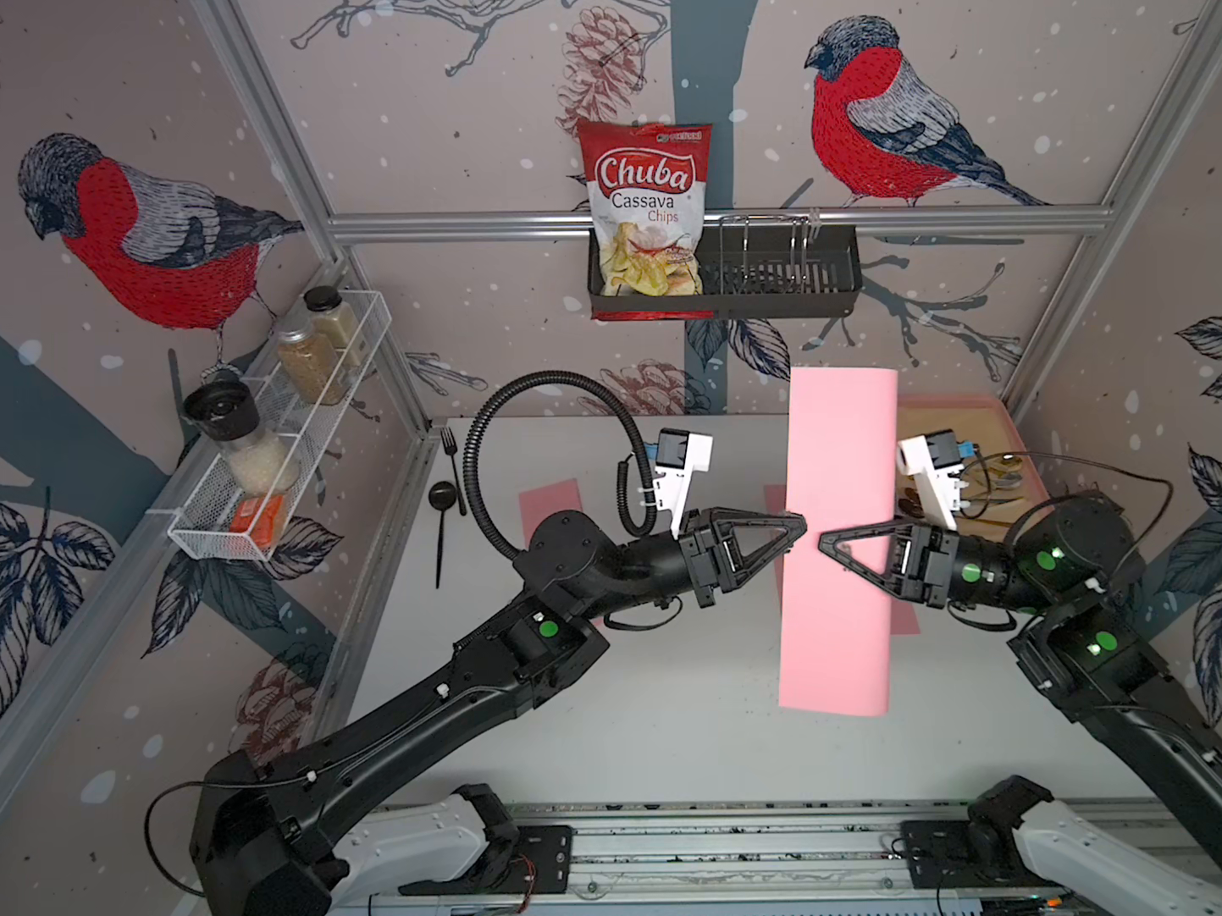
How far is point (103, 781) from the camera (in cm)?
59.9
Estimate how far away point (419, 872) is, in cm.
57.2
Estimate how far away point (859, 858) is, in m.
0.759
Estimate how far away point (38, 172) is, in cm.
55.5
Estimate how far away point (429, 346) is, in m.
1.149
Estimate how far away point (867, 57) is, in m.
0.814
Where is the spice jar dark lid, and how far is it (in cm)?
(334, 318), 81.6 cm
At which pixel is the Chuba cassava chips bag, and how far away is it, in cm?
(645, 184), 83.1 cm
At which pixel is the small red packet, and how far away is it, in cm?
(268, 512), 68.0 cm
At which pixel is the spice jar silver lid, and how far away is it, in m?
(307, 358), 0.762 m
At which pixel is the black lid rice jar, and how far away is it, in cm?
(228, 413), 64.8 cm
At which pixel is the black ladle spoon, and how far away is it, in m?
(443, 495), 1.102 m
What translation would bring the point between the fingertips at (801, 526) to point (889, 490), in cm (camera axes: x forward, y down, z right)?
-0.5, -3.2, 7.4
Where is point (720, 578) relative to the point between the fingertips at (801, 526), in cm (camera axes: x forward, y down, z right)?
-1.4, 4.2, -7.1
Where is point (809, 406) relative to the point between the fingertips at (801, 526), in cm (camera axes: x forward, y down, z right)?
0.2, -10.4, 0.7
